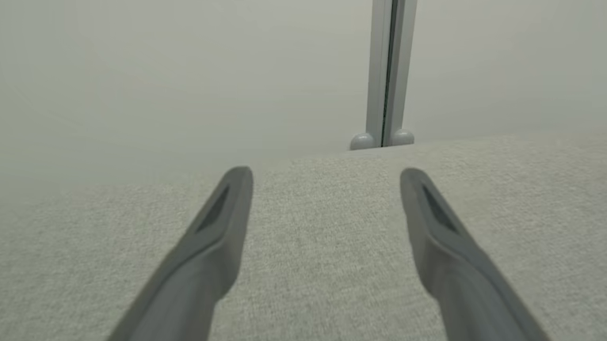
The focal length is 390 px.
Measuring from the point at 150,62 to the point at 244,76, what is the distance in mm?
122

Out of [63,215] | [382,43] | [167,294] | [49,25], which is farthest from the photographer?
[382,43]

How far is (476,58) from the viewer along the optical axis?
0.587 meters

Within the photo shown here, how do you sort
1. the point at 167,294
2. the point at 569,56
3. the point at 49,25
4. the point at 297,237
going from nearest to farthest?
the point at 167,294
the point at 297,237
the point at 49,25
the point at 569,56

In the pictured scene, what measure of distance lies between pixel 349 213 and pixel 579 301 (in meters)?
0.122

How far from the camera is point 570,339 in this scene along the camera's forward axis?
146mm

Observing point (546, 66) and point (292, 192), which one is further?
point (546, 66)

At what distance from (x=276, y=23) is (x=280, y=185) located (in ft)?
1.060

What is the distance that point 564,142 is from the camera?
12.21 inches

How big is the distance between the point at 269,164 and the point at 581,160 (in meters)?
0.240

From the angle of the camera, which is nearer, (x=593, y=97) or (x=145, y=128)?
(x=145, y=128)

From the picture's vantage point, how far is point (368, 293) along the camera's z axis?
17.5 cm

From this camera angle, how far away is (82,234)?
232mm

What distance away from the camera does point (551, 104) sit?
2.140ft

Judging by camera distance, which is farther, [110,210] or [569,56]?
[569,56]

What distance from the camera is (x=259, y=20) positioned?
20.13 inches

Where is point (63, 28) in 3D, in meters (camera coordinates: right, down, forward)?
(-0.292, -0.174, 0.482)

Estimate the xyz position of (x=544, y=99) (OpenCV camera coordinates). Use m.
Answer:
(0.426, -0.126, 0.643)

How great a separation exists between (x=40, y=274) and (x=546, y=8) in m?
0.694

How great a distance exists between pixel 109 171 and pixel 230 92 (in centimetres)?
21.2

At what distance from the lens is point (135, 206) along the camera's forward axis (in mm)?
258

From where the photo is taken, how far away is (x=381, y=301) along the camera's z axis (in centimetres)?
17.0

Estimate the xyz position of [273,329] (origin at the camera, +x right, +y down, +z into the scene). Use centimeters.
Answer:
(-1.2, 6.5, 16.3)
